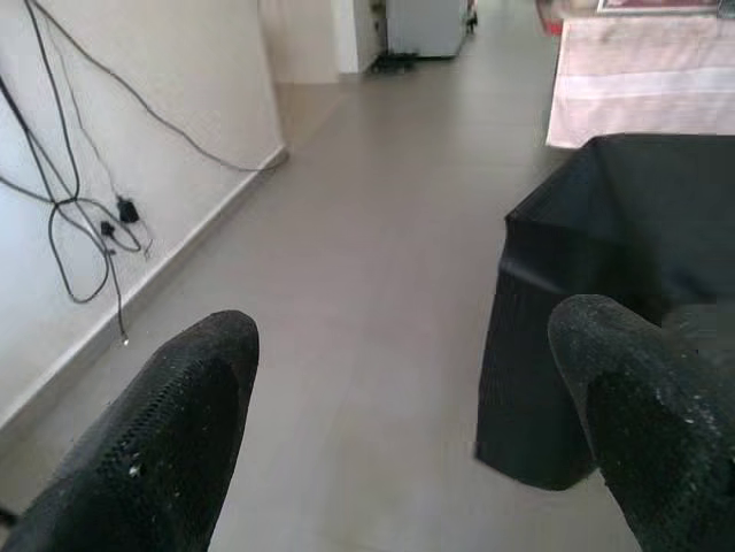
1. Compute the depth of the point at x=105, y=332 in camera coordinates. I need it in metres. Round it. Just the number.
1.18
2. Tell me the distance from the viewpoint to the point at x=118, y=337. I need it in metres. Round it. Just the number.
1.20
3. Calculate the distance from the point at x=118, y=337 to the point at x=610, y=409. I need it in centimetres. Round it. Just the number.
132
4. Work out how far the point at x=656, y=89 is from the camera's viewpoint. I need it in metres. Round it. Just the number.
0.79
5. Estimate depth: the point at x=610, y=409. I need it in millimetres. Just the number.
77
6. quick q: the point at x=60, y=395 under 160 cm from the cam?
Yes.
